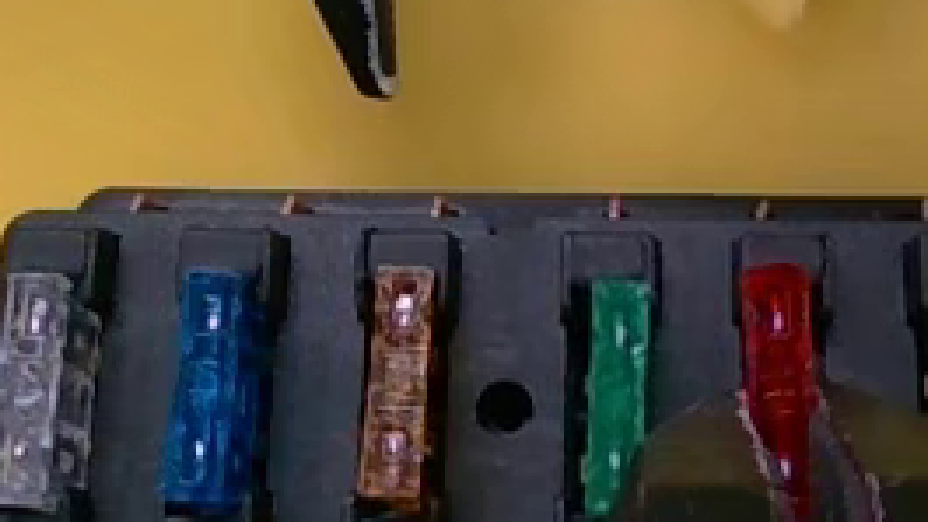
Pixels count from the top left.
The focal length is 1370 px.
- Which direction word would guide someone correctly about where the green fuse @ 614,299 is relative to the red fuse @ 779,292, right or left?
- Left
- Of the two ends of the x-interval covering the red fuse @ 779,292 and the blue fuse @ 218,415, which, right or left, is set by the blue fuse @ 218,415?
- Left
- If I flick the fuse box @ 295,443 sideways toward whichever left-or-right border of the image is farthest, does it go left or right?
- Right
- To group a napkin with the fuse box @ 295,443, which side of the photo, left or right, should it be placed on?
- Left
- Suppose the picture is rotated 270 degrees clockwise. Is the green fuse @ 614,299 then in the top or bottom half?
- Top
